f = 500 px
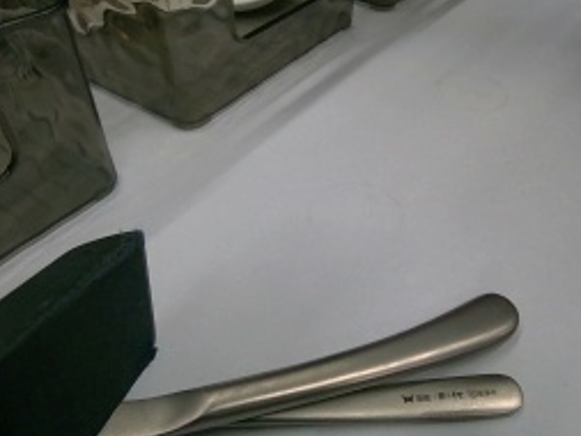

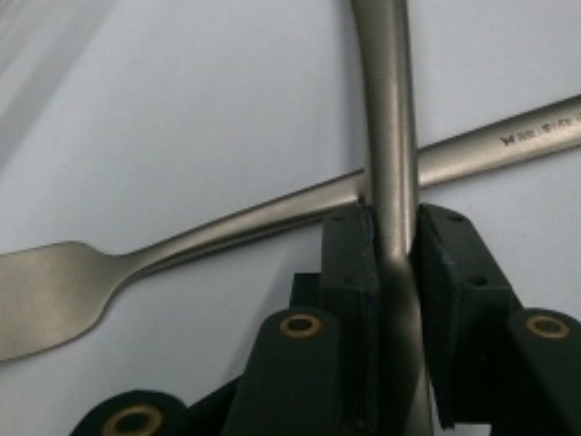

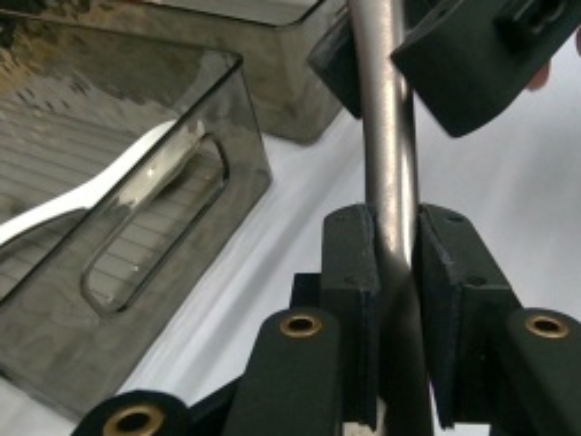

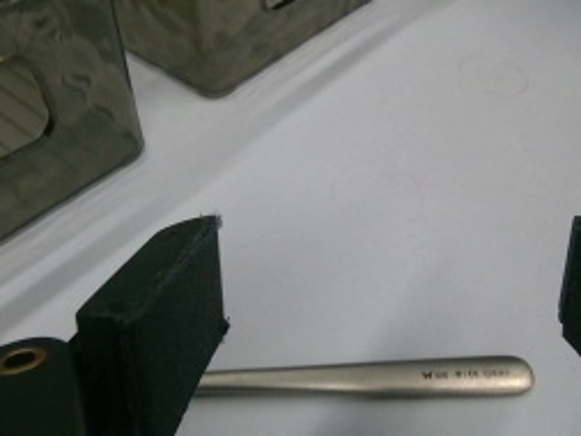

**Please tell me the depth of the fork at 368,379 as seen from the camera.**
15.5 centimeters.

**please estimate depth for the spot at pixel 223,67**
23.4 centimeters.

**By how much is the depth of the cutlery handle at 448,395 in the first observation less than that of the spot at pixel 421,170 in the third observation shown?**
11.9 centimeters.

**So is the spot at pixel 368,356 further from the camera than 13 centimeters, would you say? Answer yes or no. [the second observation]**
No.

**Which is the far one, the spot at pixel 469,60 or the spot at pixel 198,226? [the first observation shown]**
The spot at pixel 469,60.

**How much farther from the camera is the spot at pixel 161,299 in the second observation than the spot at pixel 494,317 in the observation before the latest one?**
4.4 centimeters.

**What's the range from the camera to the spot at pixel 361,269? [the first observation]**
18.7 centimeters.

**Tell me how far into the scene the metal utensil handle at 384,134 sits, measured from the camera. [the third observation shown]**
9.6 centimeters.

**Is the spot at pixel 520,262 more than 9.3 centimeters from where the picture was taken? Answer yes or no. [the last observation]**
Yes.

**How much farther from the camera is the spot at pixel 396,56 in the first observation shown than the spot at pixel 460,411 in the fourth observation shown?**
14.3 centimeters.

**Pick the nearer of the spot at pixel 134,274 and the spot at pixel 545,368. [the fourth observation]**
The spot at pixel 134,274.

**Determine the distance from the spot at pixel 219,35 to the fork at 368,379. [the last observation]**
15.6 centimeters.

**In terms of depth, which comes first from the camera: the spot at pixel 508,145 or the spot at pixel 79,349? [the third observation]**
The spot at pixel 79,349.

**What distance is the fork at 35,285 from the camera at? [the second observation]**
11.9 centimeters.

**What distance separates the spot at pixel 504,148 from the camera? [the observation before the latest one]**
26.8 centimeters.

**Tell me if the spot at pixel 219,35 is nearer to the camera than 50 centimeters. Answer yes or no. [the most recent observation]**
Yes.

